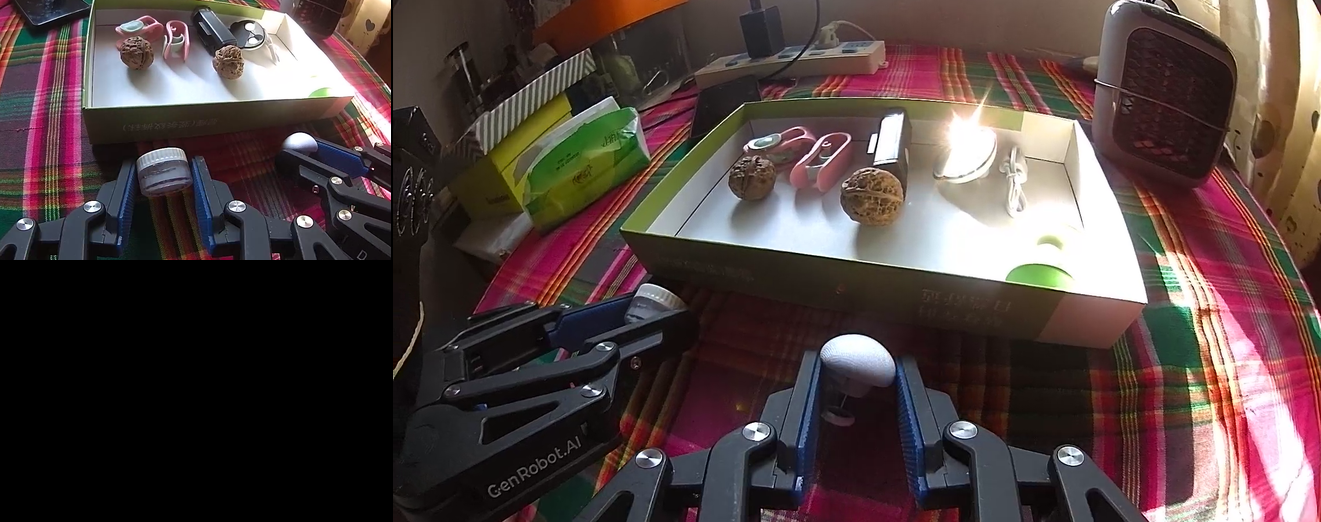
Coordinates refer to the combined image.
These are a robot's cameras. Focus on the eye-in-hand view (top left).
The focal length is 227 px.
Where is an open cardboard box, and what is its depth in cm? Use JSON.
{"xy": [199, 113], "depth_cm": 12.9}
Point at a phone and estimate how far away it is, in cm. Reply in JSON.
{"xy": [49, 1], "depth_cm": 24.6}
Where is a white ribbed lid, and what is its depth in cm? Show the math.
Location: (162, 155)
Edges: (136, 162), (184, 153)
Span in the image = √((184 − 136)² + (162 − 153)²) = 49 px
Actual span ≈ 2.5 cm
Depth = focal length × actual span / span in the image = 227 × 2.5 / 49 = 11.6 cm
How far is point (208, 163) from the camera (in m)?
0.143
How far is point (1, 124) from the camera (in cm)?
13.6
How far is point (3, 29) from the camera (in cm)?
21.2
